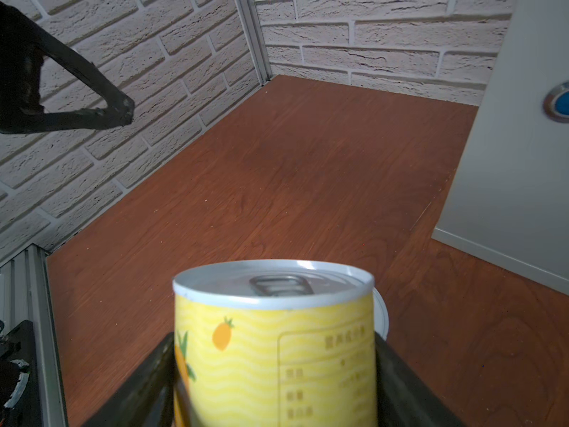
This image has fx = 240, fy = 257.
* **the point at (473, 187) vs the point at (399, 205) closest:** point at (473, 187)
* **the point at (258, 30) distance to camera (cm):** 65.5
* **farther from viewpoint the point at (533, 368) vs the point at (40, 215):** point at (40, 215)
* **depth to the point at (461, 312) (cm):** 25.1
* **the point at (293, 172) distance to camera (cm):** 43.2
